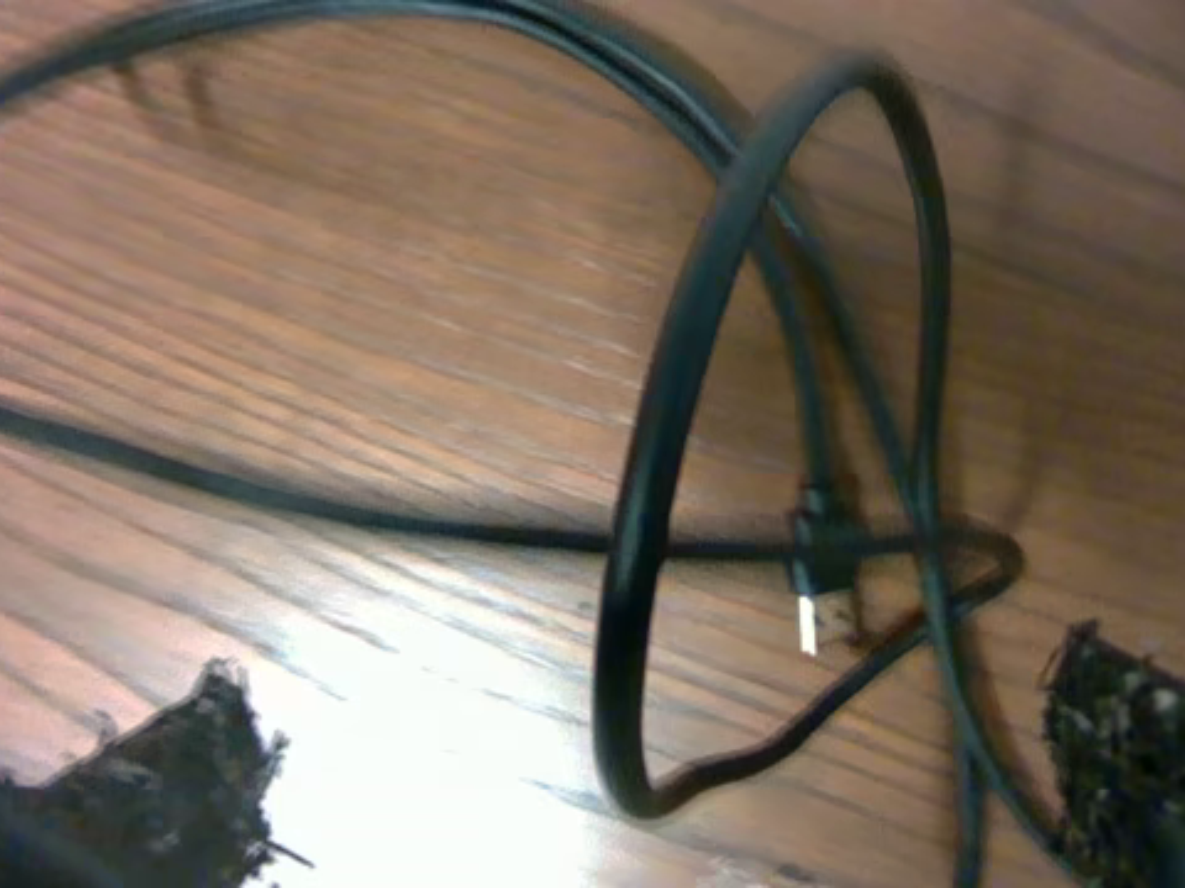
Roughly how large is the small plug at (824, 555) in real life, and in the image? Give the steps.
Physical size ≈ 3.4 cm
Edge pixels: (824, 487), (824, 645)
Apparent size = 645 − 487 = 158 px
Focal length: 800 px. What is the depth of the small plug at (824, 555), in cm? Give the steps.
Depth = focal length × physical size ÷ apparent size = 800 × 3.4 ÷ 158 = 17.2 cm
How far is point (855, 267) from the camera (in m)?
0.17
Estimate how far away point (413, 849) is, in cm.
18.6
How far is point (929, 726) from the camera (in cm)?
17.2
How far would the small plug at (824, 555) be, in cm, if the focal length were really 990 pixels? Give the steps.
Depth = focal length × physical size ÷ apparent size = 990 × 3.4 ÷ 158 = 21.3 cm
